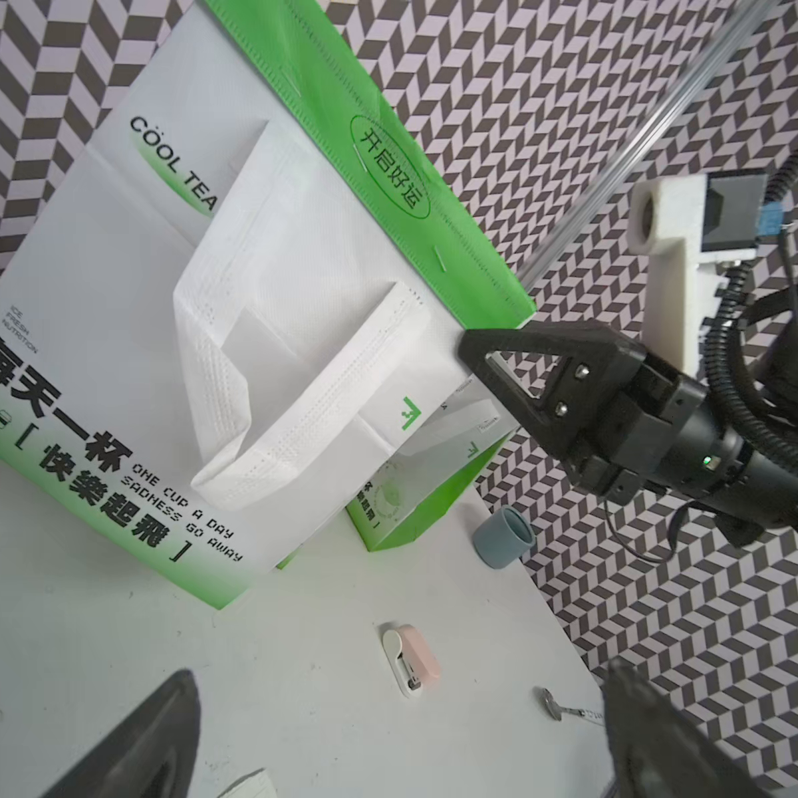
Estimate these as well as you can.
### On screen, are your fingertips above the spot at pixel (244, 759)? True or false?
True.

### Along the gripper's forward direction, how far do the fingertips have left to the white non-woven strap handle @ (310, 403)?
Around 13 centimeters forward.

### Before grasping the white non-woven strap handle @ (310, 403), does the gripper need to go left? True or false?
true

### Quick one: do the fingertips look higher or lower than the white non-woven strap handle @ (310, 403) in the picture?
In the picture, the fingertips appear lower than the white non-woven strap handle @ (310, 403).

